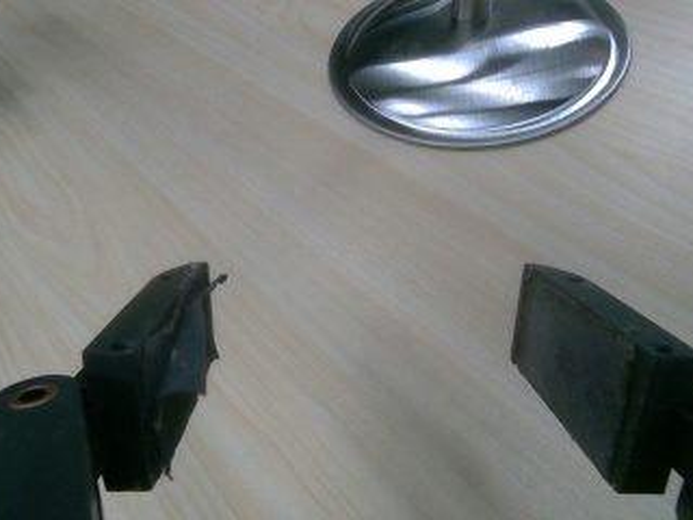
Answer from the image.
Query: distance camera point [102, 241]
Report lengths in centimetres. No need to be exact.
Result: Looks like 22 cm.
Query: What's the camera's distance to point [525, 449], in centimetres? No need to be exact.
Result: I'd say 15 cm.
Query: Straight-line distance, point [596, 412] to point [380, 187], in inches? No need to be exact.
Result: Just about 6 in.
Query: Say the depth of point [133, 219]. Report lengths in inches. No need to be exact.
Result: 9 in from the camera.
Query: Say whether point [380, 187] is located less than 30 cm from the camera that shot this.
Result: yep
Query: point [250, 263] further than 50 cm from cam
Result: nope
